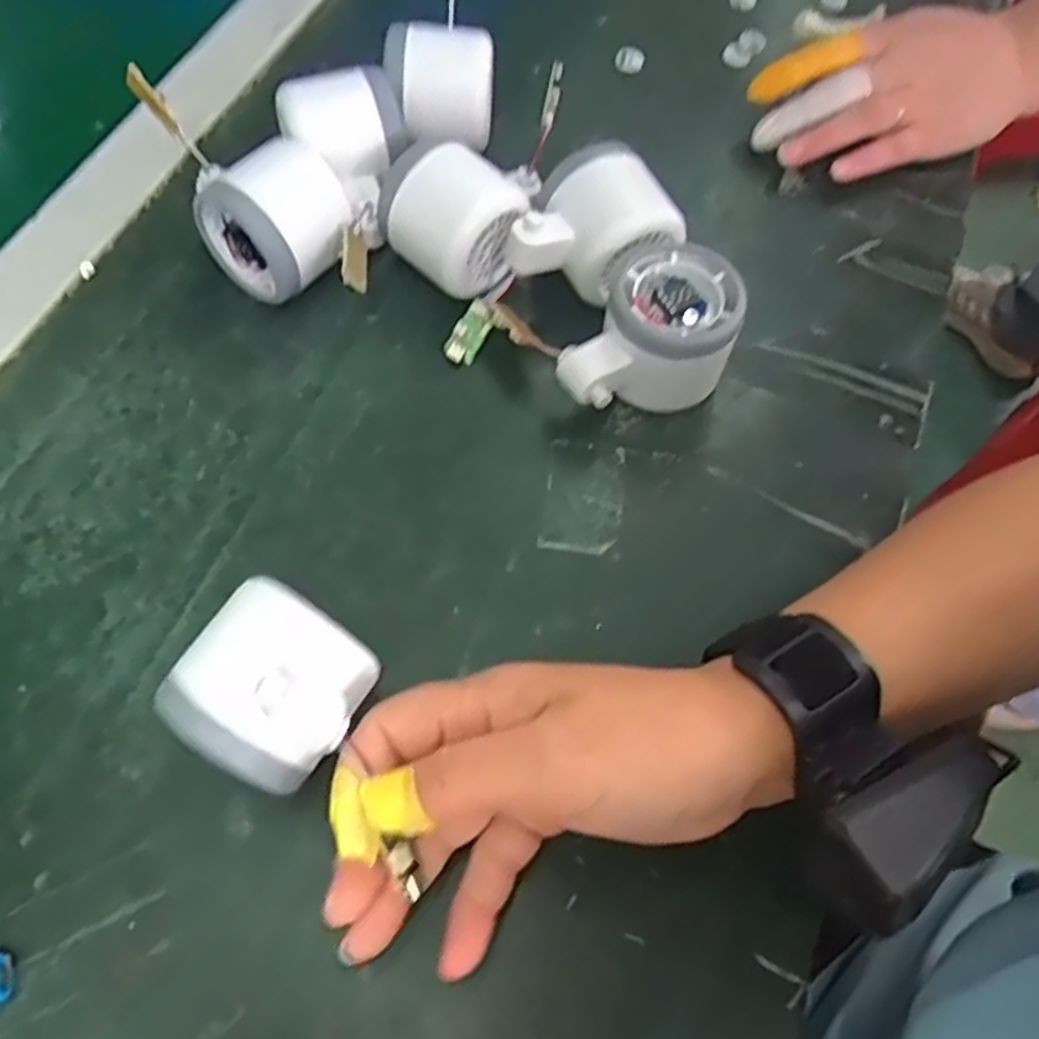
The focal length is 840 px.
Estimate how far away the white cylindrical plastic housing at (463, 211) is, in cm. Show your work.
Edges: (386, 173), (508, 271)
Actual span: about 7.6 cm
Apparent span = sqrt((508 - 386)^2 + (271 - 173)^2) = 156 px
Distance = focal length * actual span / apparent span = 840 * 7.6 / 156 = 40.9 cm
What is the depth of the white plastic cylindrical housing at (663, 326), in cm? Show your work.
Edges: (560, 354), (731, 354)
Actual span: about 7.7 cm
Apparent span = 731 - 560 = 171 px
Distance = focal length * actual span / apparent span = 840 * 7.7 / 171 = 37.8 cm
